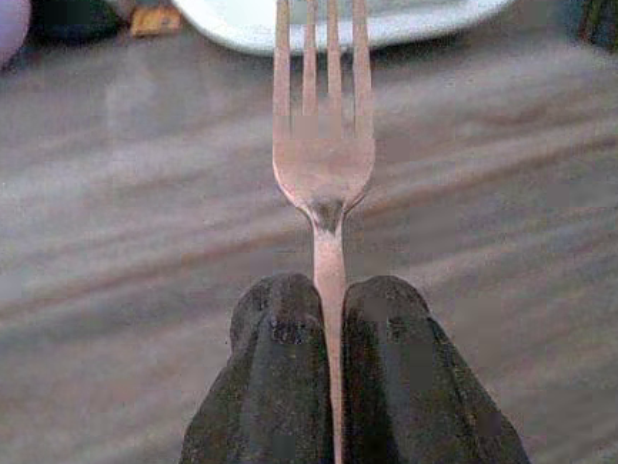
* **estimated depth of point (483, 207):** 0.24 m
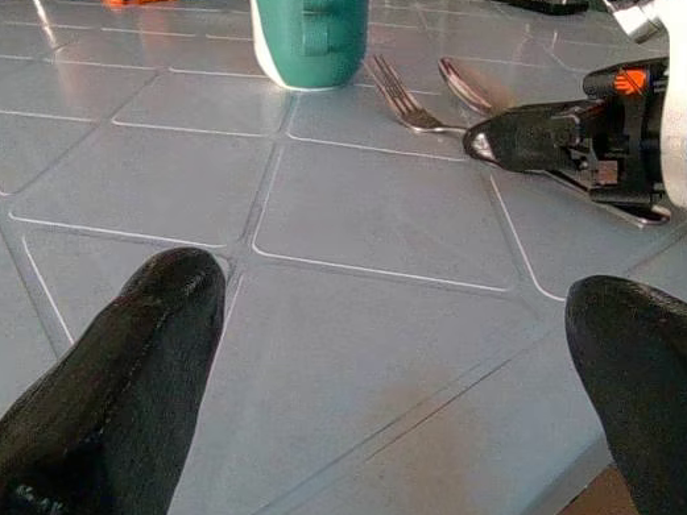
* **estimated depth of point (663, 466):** 0.07 m
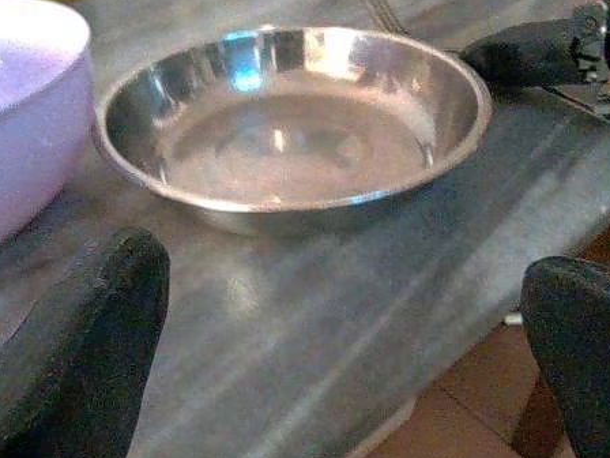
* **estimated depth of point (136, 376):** 0.09 m
